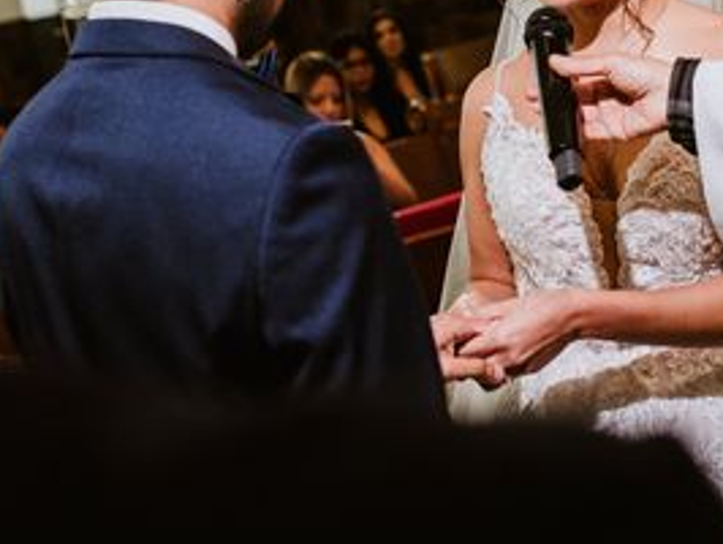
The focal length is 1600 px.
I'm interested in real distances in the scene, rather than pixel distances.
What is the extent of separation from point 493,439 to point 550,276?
2284mm

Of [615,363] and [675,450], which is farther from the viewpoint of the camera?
[615,363]

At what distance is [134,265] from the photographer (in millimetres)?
1697

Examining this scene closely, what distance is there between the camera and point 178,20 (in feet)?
5.89

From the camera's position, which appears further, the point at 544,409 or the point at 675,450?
the point at 544,409

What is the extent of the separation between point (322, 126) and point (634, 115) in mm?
962

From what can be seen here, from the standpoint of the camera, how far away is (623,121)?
2.51 m

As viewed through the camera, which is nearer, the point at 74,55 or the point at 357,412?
the point at 357,412

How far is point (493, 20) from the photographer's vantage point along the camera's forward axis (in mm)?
8306

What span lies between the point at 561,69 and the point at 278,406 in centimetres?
191

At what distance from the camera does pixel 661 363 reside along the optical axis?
2.78m

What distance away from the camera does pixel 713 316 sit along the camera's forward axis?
261cm

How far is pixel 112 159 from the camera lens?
172 cm

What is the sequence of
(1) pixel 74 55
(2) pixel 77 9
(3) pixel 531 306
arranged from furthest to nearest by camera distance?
1. (2) pixel 77 9
2. (3) pixel 531 306
3. (1) pixel 74 55

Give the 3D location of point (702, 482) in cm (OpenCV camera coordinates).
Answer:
(13, 8, 63)

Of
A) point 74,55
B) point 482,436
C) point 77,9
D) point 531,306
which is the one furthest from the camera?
point 77,9

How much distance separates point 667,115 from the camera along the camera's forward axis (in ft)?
7.94

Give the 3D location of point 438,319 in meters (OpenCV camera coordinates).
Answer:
(0.13, 0.08, 2.66)

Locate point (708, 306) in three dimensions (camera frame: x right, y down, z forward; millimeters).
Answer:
(571, 57, 2615)

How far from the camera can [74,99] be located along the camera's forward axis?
179 cm

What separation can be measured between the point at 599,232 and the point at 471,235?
0.94 feet

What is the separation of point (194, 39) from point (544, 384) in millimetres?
1254

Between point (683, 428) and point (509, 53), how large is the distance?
2.93ft
